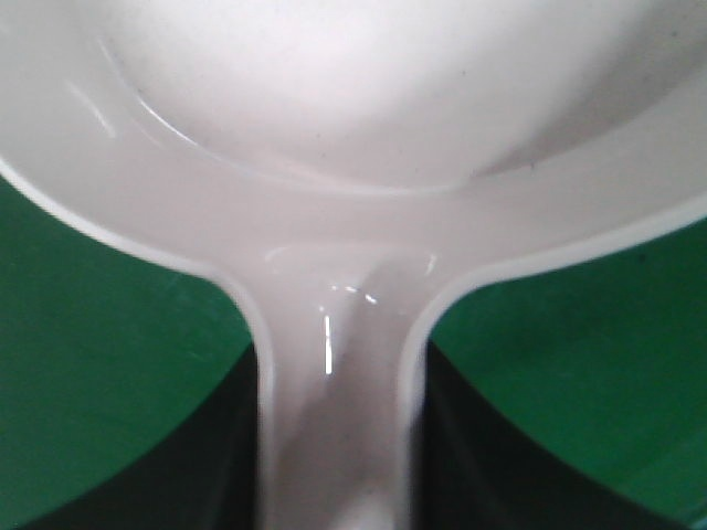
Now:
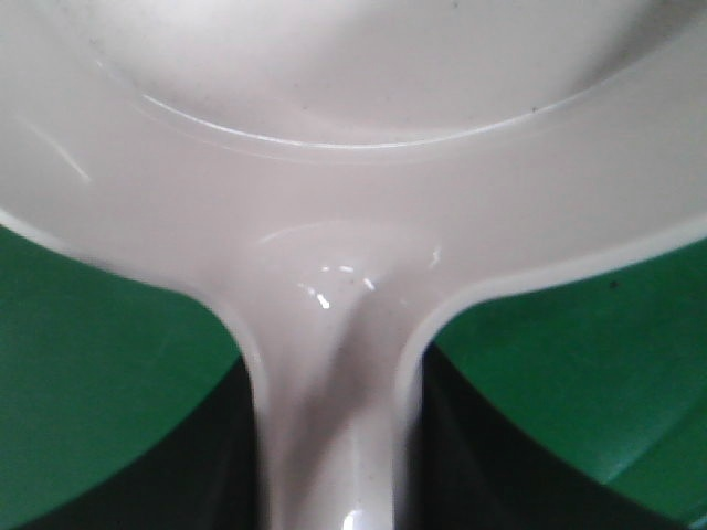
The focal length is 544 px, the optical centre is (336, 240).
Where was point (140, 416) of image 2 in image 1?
[127, 354]
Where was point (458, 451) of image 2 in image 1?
on the gripper
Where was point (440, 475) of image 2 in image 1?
on the gripper
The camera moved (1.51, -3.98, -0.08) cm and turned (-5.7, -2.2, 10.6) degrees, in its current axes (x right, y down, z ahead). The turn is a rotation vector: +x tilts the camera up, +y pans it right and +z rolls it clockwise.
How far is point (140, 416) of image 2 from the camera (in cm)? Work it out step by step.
Same point in image 1: (127, 354)
Lens distortion: small
With the camera's turn undone = (127, 354) rotated by (5.7, 2.2, -10.6) degrees = (173, 331)
Disparity in y = 331 - 416 = -85 px
Pixels from centre = 331 - 240 = 91 px
Depth = (focal length * move down - pixels from centre * move ahead) / disparity = (544 * (-3.98) - 91 * (-0.08)) / (-85) = (-2165.12 - (-7.28)) / (-85) = -2157.84 / (-85) = 25.4 cm
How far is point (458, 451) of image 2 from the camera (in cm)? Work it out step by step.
Same point in image 1: it moves with the camera, so can't triangulate
Depth: about 8.3 cm
